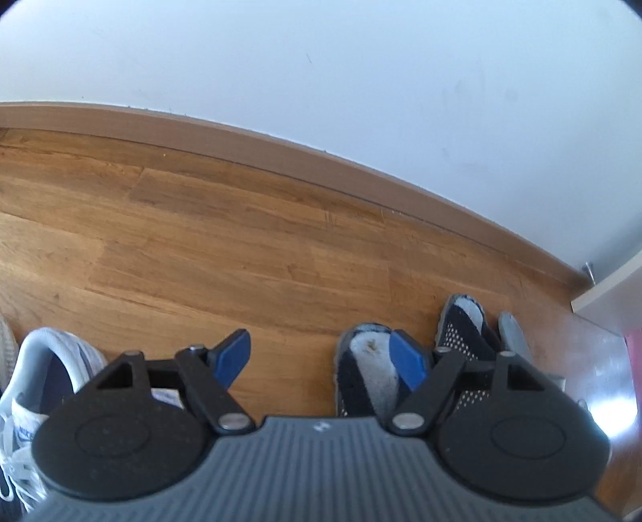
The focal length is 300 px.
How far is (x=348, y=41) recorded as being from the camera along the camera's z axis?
0.311 meters

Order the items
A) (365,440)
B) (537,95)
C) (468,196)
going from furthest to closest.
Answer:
(468,196) > (537,95) > (365,440)

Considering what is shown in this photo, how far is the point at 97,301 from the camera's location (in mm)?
305

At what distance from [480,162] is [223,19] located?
1.556ft

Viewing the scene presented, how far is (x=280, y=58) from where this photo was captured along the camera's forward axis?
332 millimetres

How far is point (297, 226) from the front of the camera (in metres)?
0.474

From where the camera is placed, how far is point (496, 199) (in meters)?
0.532

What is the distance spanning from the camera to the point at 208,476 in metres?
0.045

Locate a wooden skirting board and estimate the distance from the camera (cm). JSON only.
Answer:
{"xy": [280, 148], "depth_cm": 45.7}

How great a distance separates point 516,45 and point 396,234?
0.406 meters

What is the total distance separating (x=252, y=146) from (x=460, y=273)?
0.466 metres

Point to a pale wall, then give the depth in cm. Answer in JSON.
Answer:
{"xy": [321, 60], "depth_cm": 33.6}

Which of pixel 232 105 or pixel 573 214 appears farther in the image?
pixel 573 214

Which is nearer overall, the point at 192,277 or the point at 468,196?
the point at 192,277

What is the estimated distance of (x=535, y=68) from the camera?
29.0 centimetres

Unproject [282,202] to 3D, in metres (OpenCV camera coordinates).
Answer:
(-0.068, -0.107, 0.481)

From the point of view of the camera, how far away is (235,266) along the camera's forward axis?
0.404 metres

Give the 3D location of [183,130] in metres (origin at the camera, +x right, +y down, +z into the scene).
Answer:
(-0.230, -0.226, 0.416)

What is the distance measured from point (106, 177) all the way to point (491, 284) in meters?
0.798
